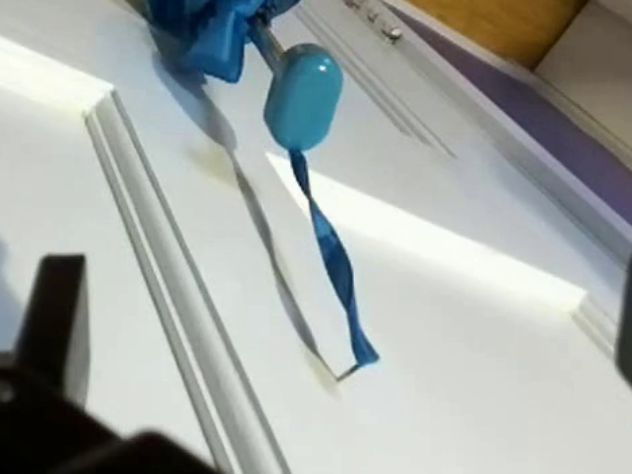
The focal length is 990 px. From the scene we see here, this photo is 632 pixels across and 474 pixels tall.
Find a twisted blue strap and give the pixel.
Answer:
(332, 262)

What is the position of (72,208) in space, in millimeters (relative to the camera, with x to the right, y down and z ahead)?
(-96, -11, 381)

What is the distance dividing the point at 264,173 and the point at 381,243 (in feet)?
0.307

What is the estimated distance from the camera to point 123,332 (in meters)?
0.327

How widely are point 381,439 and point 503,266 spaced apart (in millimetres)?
311

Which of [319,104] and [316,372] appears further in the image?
[319,104]

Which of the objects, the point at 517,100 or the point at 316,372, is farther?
the point at 517,100

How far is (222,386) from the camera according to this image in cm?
31.9

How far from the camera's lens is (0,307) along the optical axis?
0.978ft

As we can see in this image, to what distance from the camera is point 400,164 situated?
2.308ft

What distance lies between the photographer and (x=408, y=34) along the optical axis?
4.002 feet

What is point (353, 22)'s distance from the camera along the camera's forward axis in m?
1.189

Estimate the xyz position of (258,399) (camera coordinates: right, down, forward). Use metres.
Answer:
(-0.019, 0.051, 0.316)

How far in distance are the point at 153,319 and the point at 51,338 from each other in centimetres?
21.5

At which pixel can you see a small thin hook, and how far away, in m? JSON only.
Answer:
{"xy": [349, 374], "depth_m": 0.374}

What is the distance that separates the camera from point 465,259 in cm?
62.1

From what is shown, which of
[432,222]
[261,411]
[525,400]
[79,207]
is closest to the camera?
[261,411]

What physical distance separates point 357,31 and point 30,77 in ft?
2.382

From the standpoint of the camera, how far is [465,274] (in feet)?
2.013
